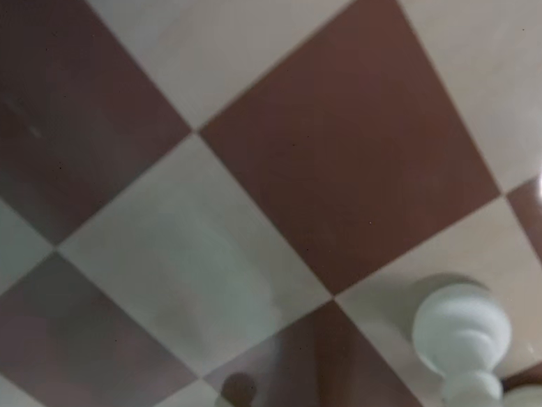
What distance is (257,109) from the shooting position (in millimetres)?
67

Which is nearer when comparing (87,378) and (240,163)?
(240,163)

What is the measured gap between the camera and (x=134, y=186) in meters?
0.08

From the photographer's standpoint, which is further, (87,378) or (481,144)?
(87,378)

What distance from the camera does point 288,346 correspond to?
8.2 centimetres

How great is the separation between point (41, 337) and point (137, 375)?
17mm

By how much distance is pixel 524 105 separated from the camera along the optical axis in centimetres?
5.7

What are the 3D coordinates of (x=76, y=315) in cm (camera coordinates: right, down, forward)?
(-3.1, 1.8, 8.9)

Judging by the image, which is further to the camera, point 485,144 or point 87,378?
point 87,378

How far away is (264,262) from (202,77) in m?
0.03

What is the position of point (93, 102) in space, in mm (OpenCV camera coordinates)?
(-22, -12, 73)

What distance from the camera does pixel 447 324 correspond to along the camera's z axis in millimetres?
66

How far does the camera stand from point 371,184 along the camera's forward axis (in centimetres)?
6.7

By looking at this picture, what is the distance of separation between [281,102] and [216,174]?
0.046 ft

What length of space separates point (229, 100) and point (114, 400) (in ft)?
0.20

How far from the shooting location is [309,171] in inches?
2.70

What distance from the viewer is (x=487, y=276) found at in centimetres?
6.8

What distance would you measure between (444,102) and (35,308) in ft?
0.24

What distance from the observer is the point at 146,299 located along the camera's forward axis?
0.09 meters

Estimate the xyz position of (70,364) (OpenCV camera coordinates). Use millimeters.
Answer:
(-35, 28, 95)

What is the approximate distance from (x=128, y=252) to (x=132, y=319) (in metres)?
0.01
